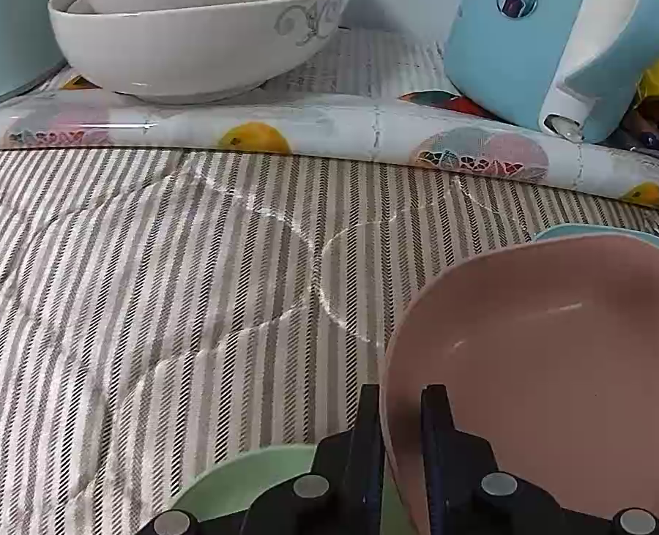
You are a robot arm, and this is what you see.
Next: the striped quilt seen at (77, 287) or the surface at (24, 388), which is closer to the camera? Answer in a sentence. Between the striped quilt seen at (77, 287) and the surface at (24, 388), the one closer to the camera is the surface at (24, 388).
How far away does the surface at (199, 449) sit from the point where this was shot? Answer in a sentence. The surface at (199, 449) sits 15.0 cm from the camera.
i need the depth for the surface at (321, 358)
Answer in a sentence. The camera sees the surface at (321, 358) at a depth of 17.7 cm.
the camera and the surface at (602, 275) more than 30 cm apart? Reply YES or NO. NO
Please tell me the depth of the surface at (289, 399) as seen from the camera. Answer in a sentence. The camera is separated from the surface at (289, 399) by 16.5 cm.
